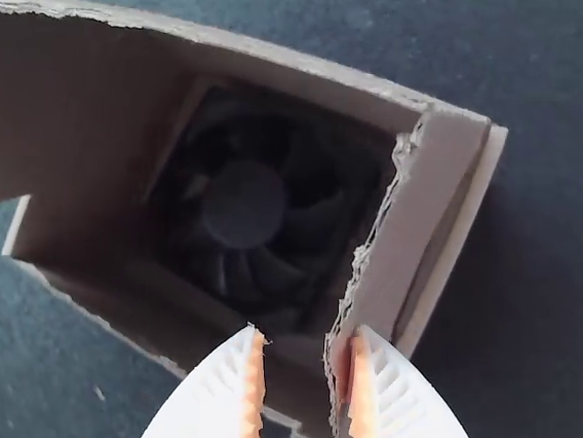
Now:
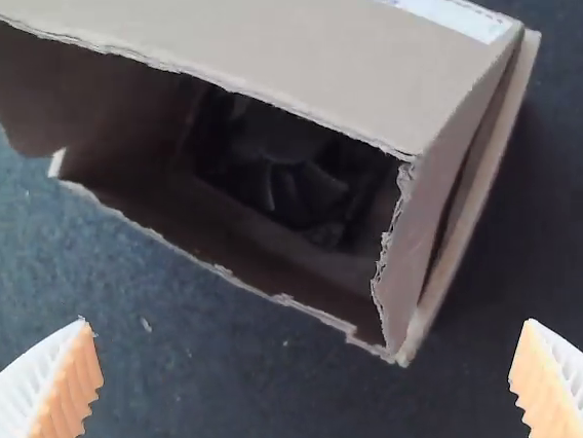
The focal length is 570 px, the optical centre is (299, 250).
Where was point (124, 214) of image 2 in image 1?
[73, 299]
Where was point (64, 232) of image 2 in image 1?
[23, 299]
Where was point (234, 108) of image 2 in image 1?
[189, 185]
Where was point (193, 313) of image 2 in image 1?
[149, 388]
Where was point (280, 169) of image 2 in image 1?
[234, 251]
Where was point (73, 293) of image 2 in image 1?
[32, 360]
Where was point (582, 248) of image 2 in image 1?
[546, 329]
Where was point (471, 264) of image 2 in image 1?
[430, 348]
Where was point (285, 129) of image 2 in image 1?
[240, 210]
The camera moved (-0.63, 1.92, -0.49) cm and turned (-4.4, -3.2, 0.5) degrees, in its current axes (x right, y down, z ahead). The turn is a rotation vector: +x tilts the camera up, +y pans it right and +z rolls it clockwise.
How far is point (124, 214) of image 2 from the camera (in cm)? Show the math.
Match in image 1: (73, 299)
Lens distortion: too large to triangulate
Depth by eye ≈ 22.3 cm
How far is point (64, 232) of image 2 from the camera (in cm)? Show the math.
Match in image 1: (23, 299)
Lens distortion: too large to triangulate
Depth by eye ≈ 33.9 cm
